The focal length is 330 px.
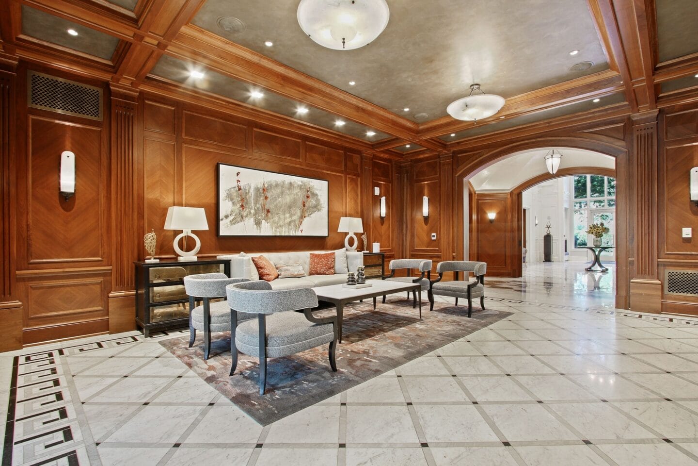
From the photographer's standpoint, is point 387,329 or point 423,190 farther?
point 423,190

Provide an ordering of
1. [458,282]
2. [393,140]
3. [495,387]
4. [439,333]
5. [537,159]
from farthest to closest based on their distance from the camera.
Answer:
[537,159]
[393,140]
[458,282]
[439,333]
[495,387]

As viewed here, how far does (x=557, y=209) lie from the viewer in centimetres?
1620

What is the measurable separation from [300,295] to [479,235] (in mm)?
9067

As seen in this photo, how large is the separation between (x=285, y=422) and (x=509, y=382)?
1.85m

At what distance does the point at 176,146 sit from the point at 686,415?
607 centimetres

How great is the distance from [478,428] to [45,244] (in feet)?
16.0

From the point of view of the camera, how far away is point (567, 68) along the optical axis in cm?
454

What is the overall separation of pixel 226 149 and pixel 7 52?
2.58 meters

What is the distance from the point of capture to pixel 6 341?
3.56 meters

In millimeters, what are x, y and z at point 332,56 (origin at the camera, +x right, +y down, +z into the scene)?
(-204, -2224, 4191)

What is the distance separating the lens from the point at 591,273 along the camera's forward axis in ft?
36.7

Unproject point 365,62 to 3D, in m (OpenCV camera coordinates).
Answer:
(0.22, -2.22, 4.34)

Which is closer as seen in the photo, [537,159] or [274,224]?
[274,224]

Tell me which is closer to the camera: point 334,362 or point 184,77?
point 334,362

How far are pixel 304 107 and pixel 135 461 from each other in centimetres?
506

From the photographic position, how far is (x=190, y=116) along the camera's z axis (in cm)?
508

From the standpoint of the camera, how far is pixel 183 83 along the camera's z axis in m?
4.68

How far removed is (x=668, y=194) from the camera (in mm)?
5258

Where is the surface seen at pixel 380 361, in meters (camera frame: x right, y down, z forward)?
(0.31, 1.25, 3.22)

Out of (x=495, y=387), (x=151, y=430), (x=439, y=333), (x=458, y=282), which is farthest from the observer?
(x=458, y=282)

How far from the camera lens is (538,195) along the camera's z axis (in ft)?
53.2

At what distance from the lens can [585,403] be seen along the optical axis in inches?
95.1
